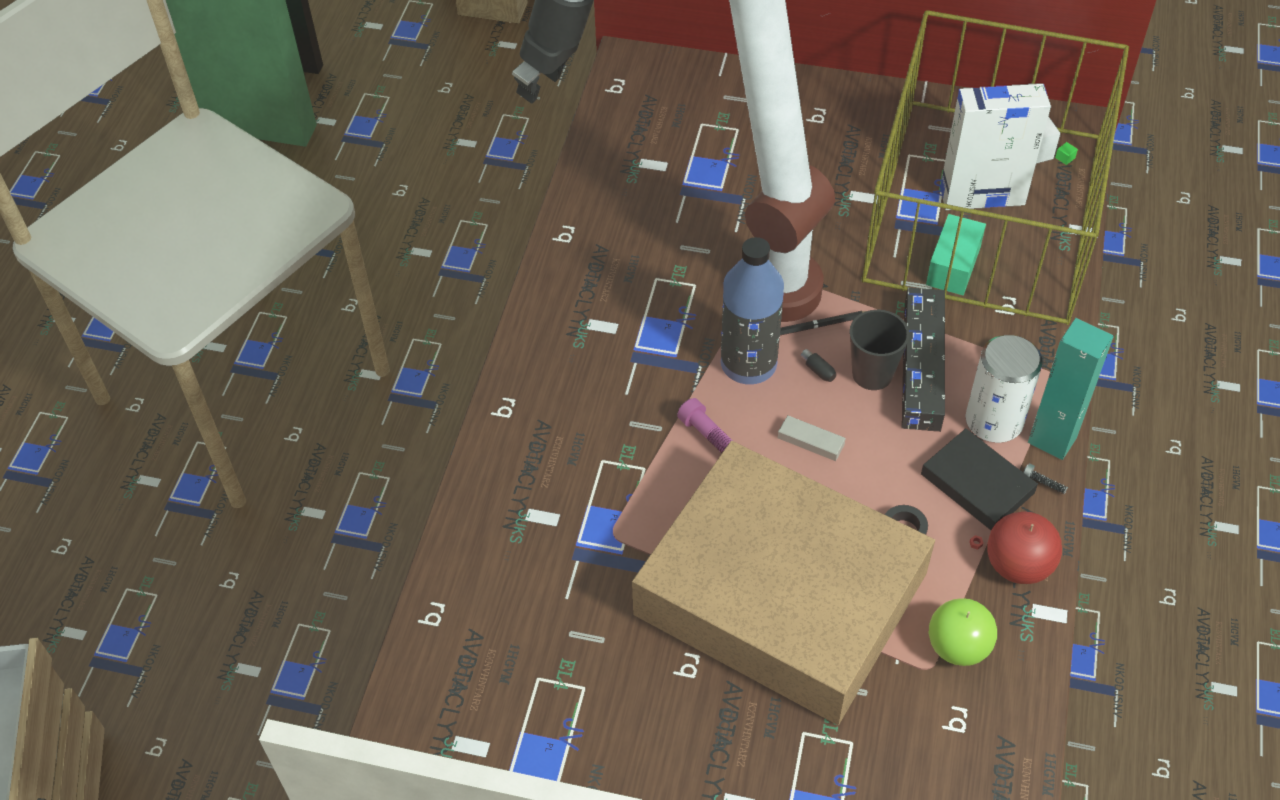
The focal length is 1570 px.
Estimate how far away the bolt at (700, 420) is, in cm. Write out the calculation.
Actual size ≈ 7.1 cm
Edge pixels: (683, 403), (726, 446)
Size in the image = √((726 - 683)² + (446 - 403)²) = 61 px
Depth = focal length × actual size / size in the image = 1570 × 7.1 / 61 = 182.7 cm
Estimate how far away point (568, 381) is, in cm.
185.4
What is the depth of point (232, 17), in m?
3.150
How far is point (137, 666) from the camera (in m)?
2.687
